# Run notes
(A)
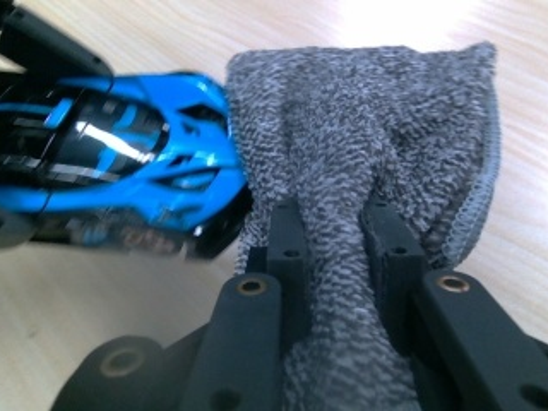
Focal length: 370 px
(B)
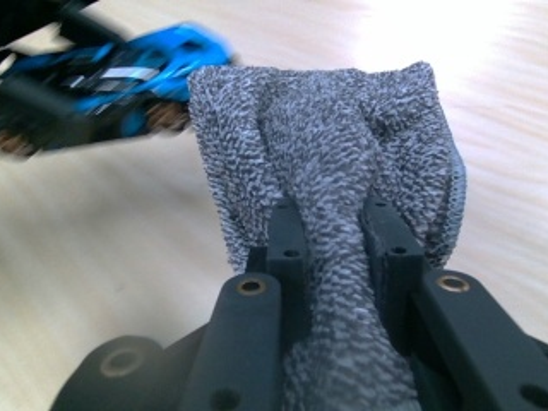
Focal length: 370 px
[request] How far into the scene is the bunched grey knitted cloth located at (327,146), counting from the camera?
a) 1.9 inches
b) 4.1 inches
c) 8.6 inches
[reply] b)
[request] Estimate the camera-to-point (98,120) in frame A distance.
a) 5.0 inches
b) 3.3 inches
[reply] a)
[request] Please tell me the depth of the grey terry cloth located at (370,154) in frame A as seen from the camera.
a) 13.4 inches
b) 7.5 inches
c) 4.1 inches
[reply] c)
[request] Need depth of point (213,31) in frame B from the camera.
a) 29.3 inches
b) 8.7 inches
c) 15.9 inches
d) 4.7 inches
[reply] c)
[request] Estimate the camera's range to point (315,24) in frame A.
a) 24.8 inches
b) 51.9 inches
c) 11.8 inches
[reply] c)
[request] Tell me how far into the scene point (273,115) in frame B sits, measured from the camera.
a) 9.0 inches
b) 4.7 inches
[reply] b)
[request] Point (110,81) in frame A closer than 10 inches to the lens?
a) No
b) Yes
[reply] b)
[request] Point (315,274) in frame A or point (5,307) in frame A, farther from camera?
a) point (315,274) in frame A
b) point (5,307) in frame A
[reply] b)
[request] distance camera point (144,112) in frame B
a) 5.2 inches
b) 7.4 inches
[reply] b)
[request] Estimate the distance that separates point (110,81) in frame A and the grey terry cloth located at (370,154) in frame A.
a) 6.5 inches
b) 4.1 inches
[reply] b)
